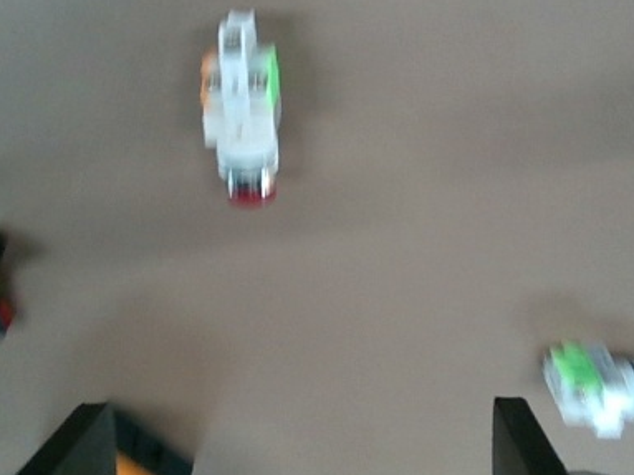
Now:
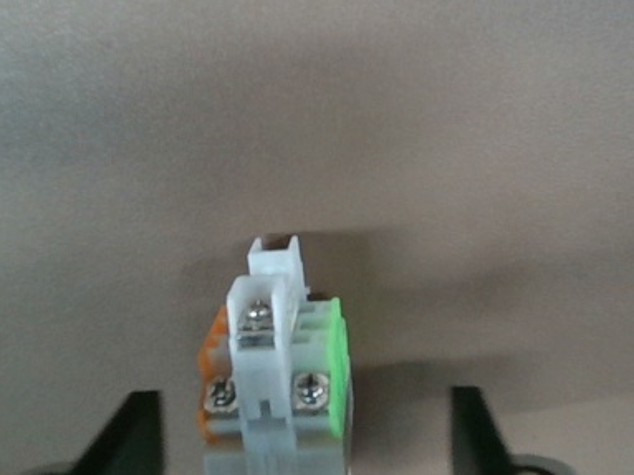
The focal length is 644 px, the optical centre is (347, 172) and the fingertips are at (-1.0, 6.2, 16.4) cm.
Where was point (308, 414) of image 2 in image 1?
[257, 96]
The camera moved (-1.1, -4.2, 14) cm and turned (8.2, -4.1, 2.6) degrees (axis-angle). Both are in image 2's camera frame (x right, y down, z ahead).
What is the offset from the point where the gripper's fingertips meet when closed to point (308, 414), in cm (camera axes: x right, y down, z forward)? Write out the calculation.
In image 1: (257, 96)
Lens distortion: small
Without the rotation = (257, 96) rotated by (-8.2, 4.1, -2.6) degrees = (303, 192)
Shift in y = 192 − 414 = -222 px
Pixels from centre = 192 − 172 = 20 px
Depth = (focal length × move down − pixels from centre × move ahead) / shift = (644 × (-4.2) − 20 × 14) / (-222) = (-2704.8 − 280) / (-222) = -2984.8 / (-222) = 13.4 cm
Right of the camera = (x − centre x) × depth / focal length = (308 − 347) × 13.4 / 644 = -0.8 cm
Down from the camera = (y − centre y) × depth / focal length = (414 − 172) × 13.4 / 644 = 5.0 cm
Offset = (right, down, depth) − fingertips = (-0.8, 5.0, 13.4) − (-1.0, 6.2, 16.4) = (0.2, -1.2, -3.0) cm
Is that point where the fingertips would close? maybe
